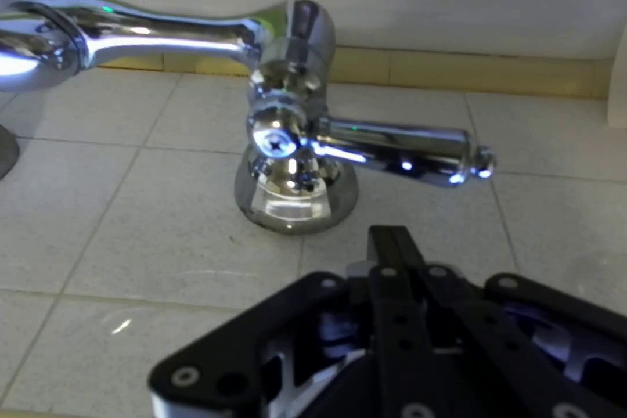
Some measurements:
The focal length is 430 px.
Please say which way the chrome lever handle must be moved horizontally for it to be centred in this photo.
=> left
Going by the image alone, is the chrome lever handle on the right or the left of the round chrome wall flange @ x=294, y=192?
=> right
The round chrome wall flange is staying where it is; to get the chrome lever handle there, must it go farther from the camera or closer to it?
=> farther
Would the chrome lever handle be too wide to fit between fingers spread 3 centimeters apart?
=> no
